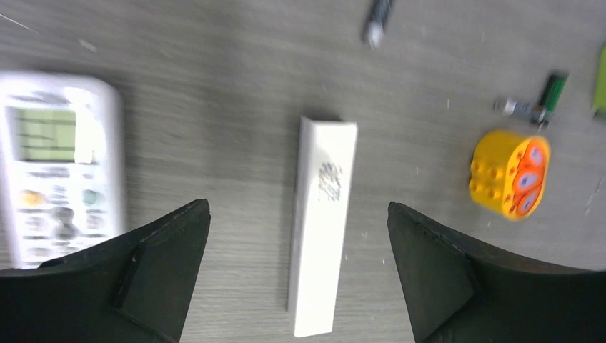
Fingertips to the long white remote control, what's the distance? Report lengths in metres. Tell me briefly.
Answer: I'd put it at 0.117 m.
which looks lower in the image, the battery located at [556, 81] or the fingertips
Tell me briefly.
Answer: In the image, the fingertips appear lower than the battery located at [556, 81].
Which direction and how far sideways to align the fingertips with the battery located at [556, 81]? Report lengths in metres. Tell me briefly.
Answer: Around 0.201 m to the right.
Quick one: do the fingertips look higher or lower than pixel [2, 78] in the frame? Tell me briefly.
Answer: In the frame, the fingertips appear lower than pixel [2, 78].
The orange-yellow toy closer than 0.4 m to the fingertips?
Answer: Yes.
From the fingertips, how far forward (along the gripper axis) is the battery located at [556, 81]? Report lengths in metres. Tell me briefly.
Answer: 0.124 m along the approach axis.
